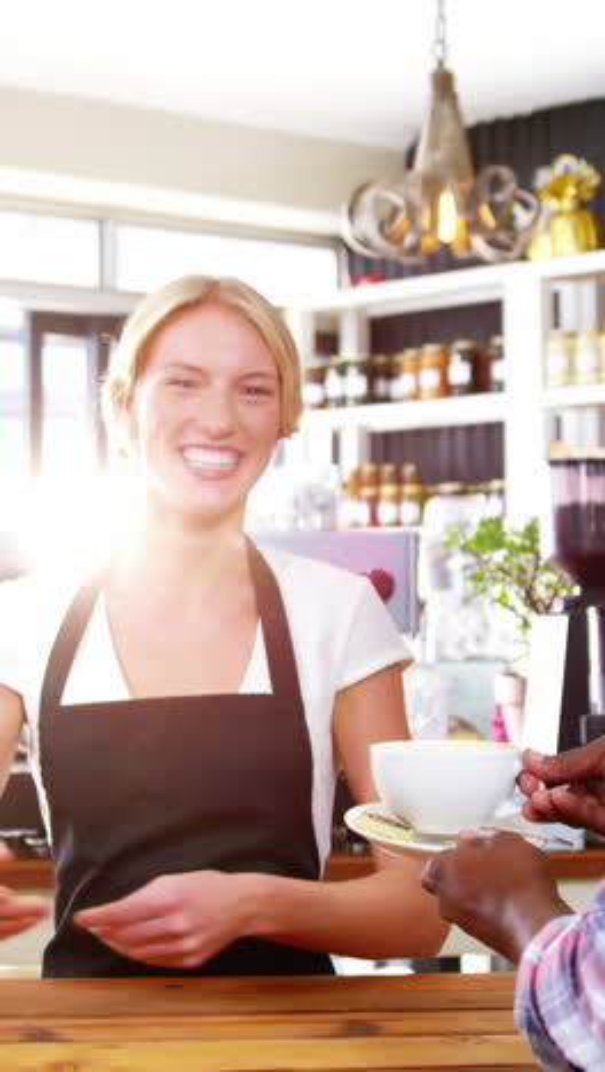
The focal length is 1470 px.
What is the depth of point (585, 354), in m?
5.527
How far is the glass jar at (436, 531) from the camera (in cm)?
307.8
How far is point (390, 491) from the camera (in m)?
6.189
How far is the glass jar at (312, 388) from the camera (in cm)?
634.8
